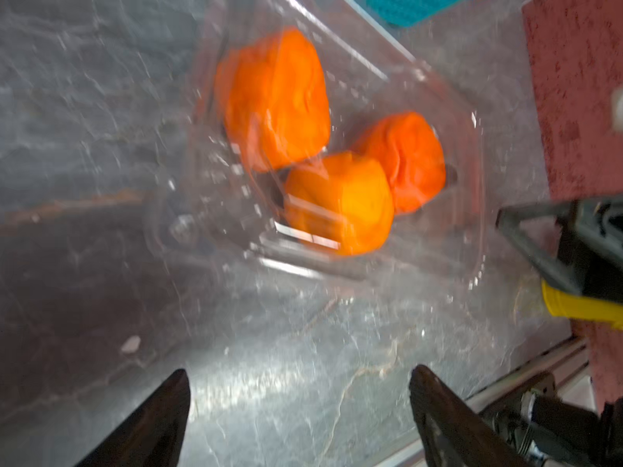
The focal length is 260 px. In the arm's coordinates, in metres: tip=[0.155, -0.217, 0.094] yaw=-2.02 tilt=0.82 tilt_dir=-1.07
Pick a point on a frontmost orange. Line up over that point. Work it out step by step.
Frontmost orange: at (338, 197)
Spot straight below the gripper: (228, 336)
Gap right in the image ≈ 0.045 m
Gap up in the image ≈ 0.079 m
Image right, in the arm's axes = (cos(yaw), sin(yaw)) = (cos(-2.02), sin(-2.02)) = (-0.434, -0.901)
Image up, in the arm's axes = (-sin(yaw), cos(yaw)) = (0.901, -0.434)
Move = gap right * image right + gap up * image up = 0.045 * (-0.434, -0.901) + 0.079 * (0.901, -0.434) = (0.052, -0.075) m
Target = tip + move = (0.155, -0.217) + (0.052, -0.075) = (0.207, -0.292) m
Length of the move = sqrt(0.052^2 + (-0.075)^2) = 0.091 m
Lined up before moving (within 0.02 m)? 0.091 >= 0.02, so no
